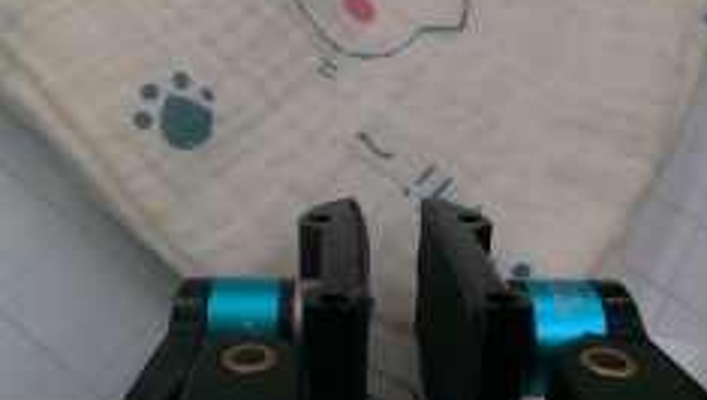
Estimate the distance that separates the spot at pixel (x=488, y=224) and the spot at pixel (x=609, y=190). I need it in inches. Format: JSON
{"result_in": 2.0}
Which has the larger distance to the camera, the spot at pixel (x=488, y=224) or the spot at pixel (x=203, y=25)? Format: JSON
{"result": "spot at pixel (x=203, y=25)"}
the depth at the spot at pixel (x=666, y=163) in inches? Format: JSON
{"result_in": 5.6}
Please compute the straight-line distance between the spot at pixel (x=203, y=25) and the spot at pixel (x=639, y=257). I need it in inches. Format: JSON
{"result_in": 3.8}
Report the depth value at the spot at pixel (x=639, y=257). I need it in inches. Format: JSON
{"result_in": 5.0}
Is the separation between the spot at pixel (x=136, y=260) and the camera under 8 inches? Format: JSON
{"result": true}
